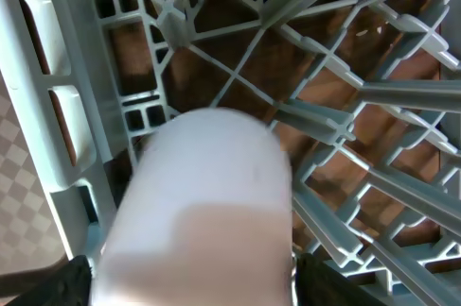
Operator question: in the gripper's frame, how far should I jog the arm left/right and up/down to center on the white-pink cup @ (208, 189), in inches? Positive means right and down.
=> +0.3, -1.1
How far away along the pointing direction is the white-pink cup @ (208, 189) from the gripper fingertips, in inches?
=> 0.3
